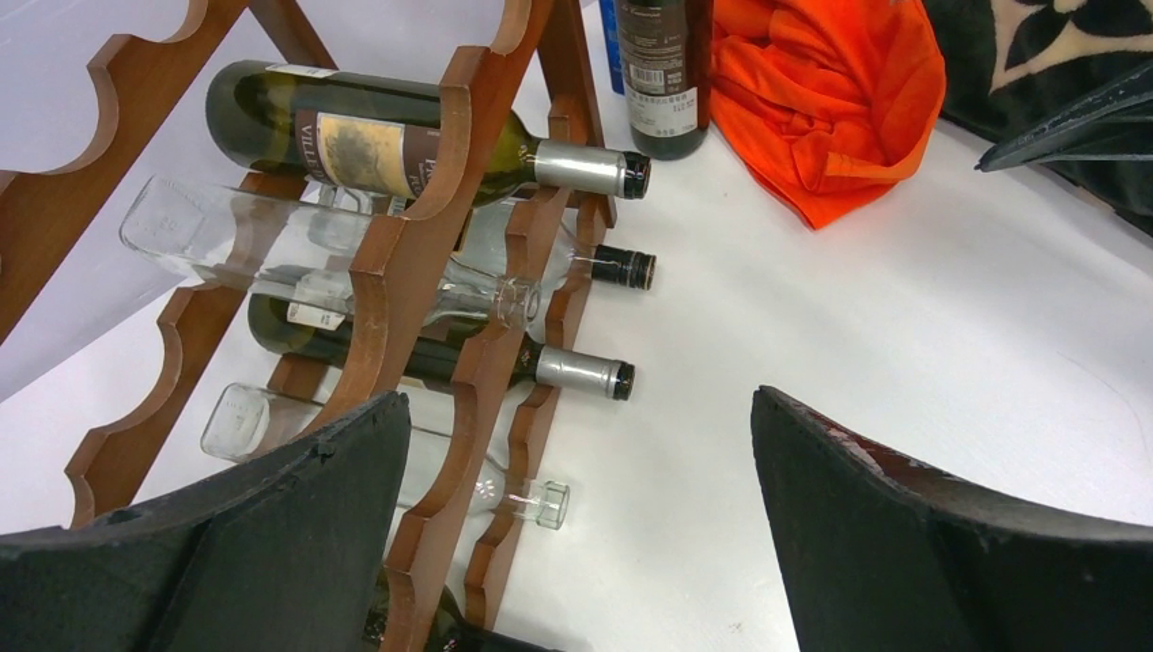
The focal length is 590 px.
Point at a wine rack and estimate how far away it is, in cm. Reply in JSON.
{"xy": [142, 71], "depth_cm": 31.5}
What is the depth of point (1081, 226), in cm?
45.5
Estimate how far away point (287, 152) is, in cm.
38.3
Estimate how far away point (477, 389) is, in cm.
31.2
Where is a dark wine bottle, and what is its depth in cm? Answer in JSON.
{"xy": [683, 48], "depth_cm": 44.1}
